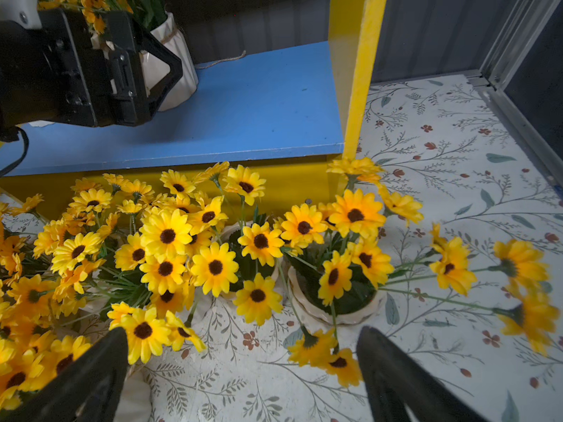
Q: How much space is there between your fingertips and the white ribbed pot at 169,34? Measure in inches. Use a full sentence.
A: The white ribbed pot at 169,34 is located 12.7 inches from the end effector's fingertips.
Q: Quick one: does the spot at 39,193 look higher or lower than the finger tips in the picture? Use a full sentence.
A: The spot at 39,193 is higher in the picture.
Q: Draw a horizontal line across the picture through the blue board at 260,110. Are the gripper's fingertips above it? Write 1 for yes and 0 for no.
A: 0.
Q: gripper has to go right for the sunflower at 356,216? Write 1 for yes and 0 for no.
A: 1
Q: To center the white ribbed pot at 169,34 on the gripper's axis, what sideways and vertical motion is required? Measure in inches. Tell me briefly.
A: Go 3.8 inches to the left and 5.3 inches up.
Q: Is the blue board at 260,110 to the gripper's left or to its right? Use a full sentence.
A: To center on the blue board at 260,110, the arm must translate right.
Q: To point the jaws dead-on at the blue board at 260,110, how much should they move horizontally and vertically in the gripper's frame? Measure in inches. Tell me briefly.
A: Shift 0.5 inches to the right and 2.3 inches up.
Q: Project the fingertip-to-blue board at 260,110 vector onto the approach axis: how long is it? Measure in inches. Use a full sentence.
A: Ignoring sideways offset, the blue board at 260,110 is ahead of the fingertips along the approach axis by 9.2 inches.
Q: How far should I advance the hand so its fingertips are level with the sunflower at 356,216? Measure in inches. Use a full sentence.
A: In the gripper's forward direction, the gap from the tips to the sunflower at 356,216 measures 3.6 inches.
